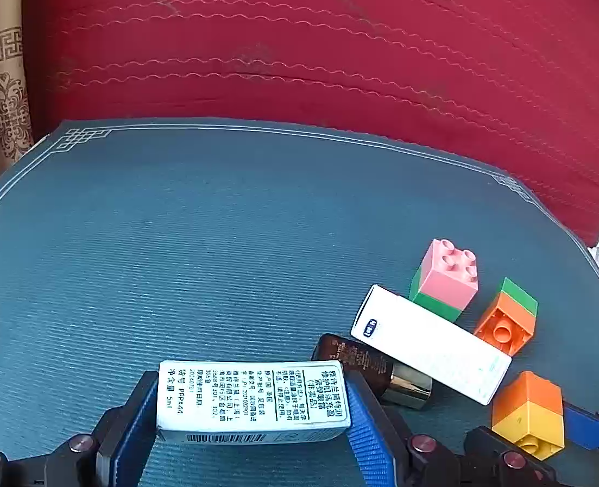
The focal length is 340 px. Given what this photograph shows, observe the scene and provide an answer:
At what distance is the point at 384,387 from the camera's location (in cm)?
13.6

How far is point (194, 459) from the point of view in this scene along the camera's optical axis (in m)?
0.108

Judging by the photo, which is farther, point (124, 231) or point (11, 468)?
point (124, 231)

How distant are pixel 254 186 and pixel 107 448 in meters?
0.253

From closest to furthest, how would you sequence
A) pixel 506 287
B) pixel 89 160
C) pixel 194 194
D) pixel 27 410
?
pixel 27 410 → pixel 506 287 → pixel 194 194 → pixel 89 160

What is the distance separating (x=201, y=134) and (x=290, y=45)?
0.721 ft

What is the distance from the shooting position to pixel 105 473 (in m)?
0.052

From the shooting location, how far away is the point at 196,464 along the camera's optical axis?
106mm

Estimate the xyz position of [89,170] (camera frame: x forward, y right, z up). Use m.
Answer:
(0.282, -0.205, 0.080)

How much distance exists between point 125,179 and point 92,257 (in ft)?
0.376

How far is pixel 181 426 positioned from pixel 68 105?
555 millimetres

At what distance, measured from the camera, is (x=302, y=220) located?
0.851ft

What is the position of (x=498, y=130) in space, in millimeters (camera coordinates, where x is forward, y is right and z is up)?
(589, 427, 250)

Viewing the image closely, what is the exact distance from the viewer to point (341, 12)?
443 millimetres

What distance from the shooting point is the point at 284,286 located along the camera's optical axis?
0.198 metres

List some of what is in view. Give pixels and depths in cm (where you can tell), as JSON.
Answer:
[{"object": "red cushion", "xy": [336, 37], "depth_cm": 46.3}, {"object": "teal mat", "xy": [146, 265], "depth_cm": 19.1}, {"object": "dark brown bottle", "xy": [369, 371]}]

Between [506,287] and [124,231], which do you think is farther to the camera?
[124,231]

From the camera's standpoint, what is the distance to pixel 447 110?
21.79 inches
